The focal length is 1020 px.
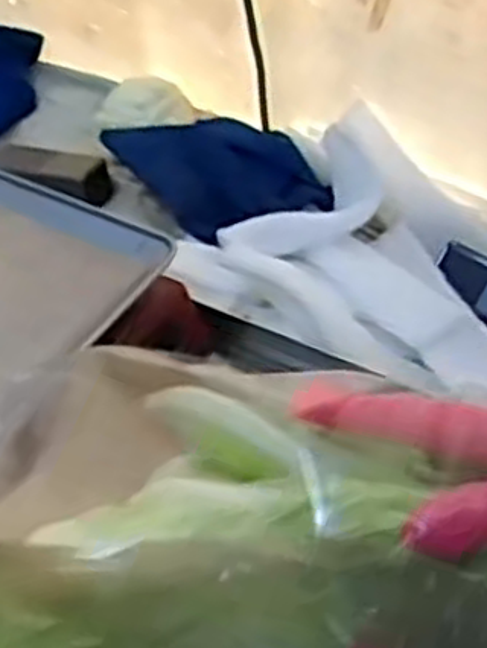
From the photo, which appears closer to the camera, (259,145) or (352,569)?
(352,569)

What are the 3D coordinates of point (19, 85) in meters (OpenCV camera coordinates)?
(-0.265, -0.284, 1.220)

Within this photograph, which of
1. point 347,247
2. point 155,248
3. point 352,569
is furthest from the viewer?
point 347,247

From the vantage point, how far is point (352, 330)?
0.915m

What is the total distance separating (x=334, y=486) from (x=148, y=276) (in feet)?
1.429

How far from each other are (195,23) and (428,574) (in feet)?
2.790

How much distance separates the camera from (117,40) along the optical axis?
3.913 feet

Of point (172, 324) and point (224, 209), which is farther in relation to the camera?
point (224, 209)

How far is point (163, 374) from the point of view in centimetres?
51.5

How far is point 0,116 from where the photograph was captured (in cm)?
120.5

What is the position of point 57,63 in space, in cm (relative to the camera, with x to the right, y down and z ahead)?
(-23.1, -32.6, 127.4)

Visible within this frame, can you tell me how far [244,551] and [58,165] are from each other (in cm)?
75.2

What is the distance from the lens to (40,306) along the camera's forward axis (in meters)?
0.789

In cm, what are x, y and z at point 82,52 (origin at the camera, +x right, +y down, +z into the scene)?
(-19.3, -33.0, 123.5)

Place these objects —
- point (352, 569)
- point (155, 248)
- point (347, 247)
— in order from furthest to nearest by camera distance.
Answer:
point (347, 247) > point (155, 248) > point (352, 569)

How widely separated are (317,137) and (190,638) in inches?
29.24

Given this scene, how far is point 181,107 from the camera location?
110.3cm

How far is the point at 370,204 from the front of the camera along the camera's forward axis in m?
0.977

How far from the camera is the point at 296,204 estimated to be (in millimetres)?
1032

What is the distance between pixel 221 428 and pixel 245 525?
73 millimetres

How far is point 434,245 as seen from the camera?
3.378 ft

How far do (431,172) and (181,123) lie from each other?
0.275 meters
